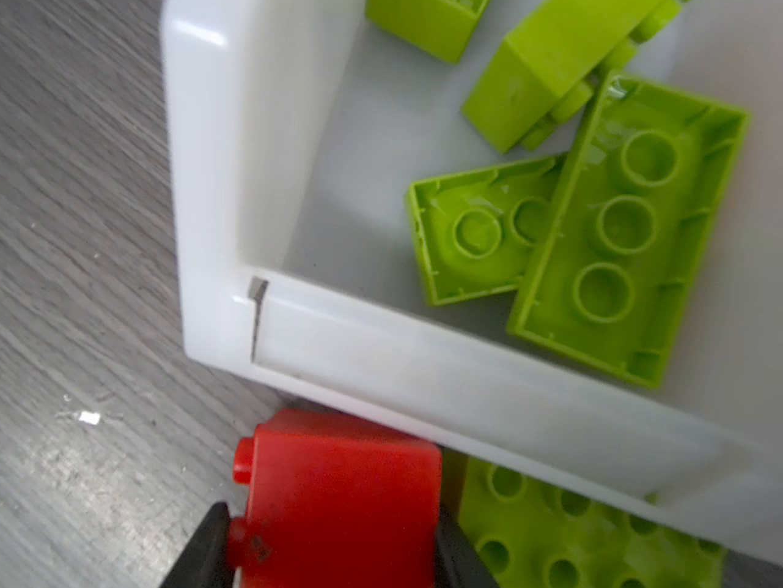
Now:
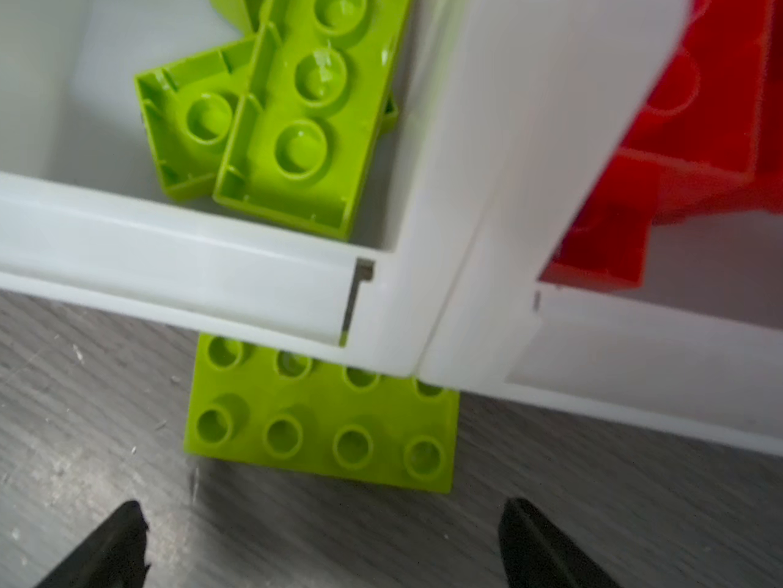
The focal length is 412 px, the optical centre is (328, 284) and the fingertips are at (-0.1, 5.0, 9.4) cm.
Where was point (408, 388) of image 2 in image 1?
[689, 543]
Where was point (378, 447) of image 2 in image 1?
out of view
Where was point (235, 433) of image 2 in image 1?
[517, 566]
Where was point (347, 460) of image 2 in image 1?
out of view
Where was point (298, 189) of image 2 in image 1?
[599, 331]
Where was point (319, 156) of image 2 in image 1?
[623, 302]
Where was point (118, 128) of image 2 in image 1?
[358, 218]
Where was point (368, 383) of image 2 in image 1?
[648, 533]
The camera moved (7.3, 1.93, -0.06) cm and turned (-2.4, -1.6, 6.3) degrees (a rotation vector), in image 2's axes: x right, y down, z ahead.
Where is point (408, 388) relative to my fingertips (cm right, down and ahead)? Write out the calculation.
In image 1: (689, 543)
Lens distortion: small
Without the rotation = (689, 543) rotated by (2.4, 1.6, -6.3) degrees = (727, 484)
Parallax in x = 727 - 408 = 319 px
Pixels from centre = 727 - 328 = 399 px
Depth = (focal length · move right - pixels from centre · move ahead) / parallax = (412 · 7.3 - 399 · (-0.06)) / 319 = (3007.6 - (-23.94)) / 319 = 3031.54 / 319 = 9.5 cm
Right of the camera = (x - centre x) · depth / focal length = (408 - 328) · 9.5 / 412 = 1.8 cm
Down from the camera = (y - centre y) · depth / focal length = (388 - 284) · 9.5 / 412 = 2.4 cm
Offset = (right, down, depth) - fingertips = (1.8, 2.4, 9.5) - (-0.1, 5.0, 9.4) = (1.9, -2.6, 0.1) cm
Would closing now pinch that exact spot? no
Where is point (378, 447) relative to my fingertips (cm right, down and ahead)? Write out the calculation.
In image 1: out of view, so can't triangulate
Depth by eye ≈ 9.5 cm
Right of the camera ≈ 1.2 cm
Down from the camera ≈ 3.5 cm
Offset = (right, down, depth) - fingertips = (1.2, 3.5, 9.5) - (-0.1, 5.0, 9.4) = (1.3, -1.5, 0.1) cm
Would closing now pinch that exact spot? maybe
